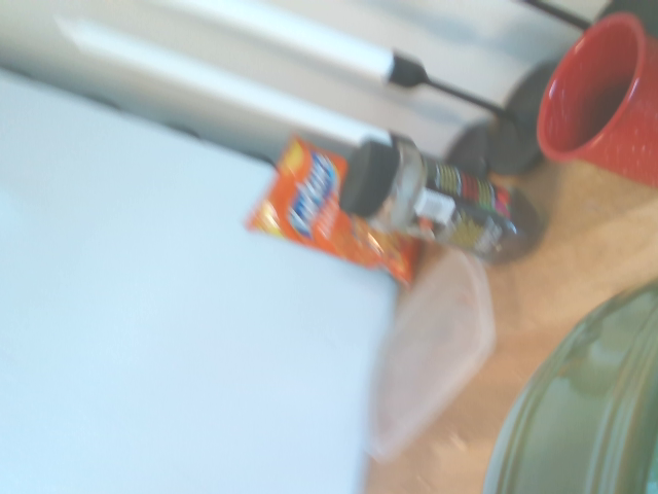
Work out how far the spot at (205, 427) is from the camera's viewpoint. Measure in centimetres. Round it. 59 centimeters
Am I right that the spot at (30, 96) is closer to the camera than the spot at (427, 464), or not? no
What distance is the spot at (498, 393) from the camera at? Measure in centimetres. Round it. 45 centimeters
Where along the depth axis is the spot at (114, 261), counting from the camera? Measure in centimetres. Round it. 62 centimeters
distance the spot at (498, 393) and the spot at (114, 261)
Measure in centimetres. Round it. 38 centimeters
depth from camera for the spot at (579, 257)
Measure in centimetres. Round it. 42 centimeters
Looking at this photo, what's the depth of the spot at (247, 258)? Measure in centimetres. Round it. 67 centimeters
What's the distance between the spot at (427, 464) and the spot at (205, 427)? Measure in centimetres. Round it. 21 centimeters
